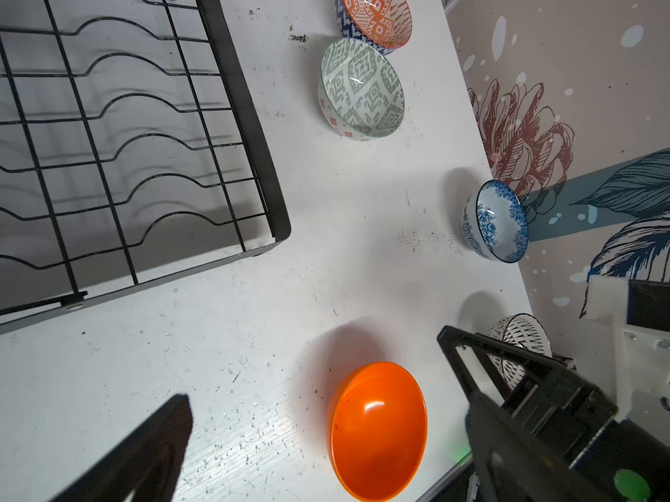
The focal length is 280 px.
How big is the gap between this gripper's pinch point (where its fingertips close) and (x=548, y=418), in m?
0.17

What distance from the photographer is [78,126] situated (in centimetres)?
22.4

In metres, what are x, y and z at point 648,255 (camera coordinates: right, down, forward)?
(0.464, 0.006, 0.432)

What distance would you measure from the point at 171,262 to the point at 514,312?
51.9 cm

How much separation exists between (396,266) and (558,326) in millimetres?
401

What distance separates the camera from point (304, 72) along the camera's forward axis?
36.1cm

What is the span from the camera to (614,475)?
0.18 metres

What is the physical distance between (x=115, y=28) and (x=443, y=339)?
37.6cm

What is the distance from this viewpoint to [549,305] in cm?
55.9

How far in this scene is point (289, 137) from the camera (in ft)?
1.10

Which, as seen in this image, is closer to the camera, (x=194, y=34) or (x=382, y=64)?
(x=194, y=34)

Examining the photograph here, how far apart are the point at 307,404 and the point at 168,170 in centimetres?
25.9

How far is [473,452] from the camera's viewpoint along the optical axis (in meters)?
0.09

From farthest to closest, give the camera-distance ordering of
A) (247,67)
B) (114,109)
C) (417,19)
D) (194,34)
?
(417,19) → (247,67) → (194,34) → (114,109)

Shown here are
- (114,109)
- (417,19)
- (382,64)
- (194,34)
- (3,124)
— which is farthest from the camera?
(417,19)

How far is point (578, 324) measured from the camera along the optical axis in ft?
1.73

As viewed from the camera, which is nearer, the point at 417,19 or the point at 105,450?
the point at 105,450

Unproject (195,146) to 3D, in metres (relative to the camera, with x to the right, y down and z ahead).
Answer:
(-0.141, -0.098, 0.277)

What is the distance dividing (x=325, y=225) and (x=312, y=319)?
0.10 meters

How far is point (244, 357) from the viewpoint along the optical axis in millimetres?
276

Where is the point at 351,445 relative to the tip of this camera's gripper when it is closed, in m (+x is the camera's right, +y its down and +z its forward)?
(0.020, 0.142, 0.207)

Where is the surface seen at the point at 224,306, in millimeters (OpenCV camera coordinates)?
(-109, 50, 274)

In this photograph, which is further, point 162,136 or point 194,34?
point 194,34

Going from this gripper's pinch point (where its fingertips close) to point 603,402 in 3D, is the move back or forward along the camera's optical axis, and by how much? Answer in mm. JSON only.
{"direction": "forward", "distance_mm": 79}

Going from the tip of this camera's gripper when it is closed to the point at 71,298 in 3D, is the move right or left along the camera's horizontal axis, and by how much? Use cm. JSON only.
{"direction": "left", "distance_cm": 16.4}

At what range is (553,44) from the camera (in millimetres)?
469

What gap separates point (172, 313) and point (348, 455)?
0.718ft
